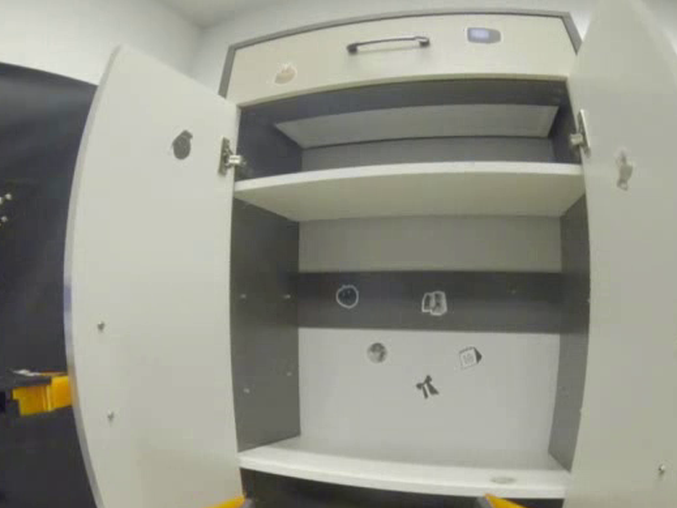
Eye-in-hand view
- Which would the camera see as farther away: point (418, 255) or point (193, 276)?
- Point (418, 255) is the farther one.
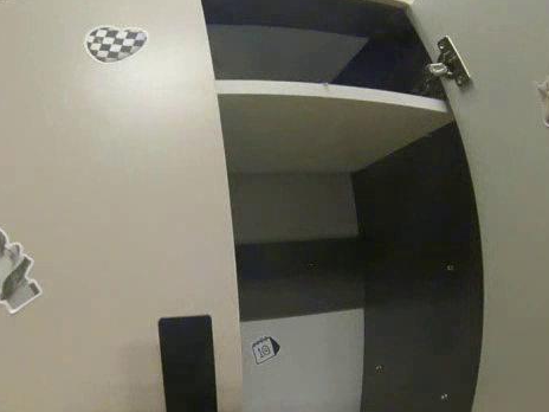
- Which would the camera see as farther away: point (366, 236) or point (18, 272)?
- Point (366, 236) is the farther one.
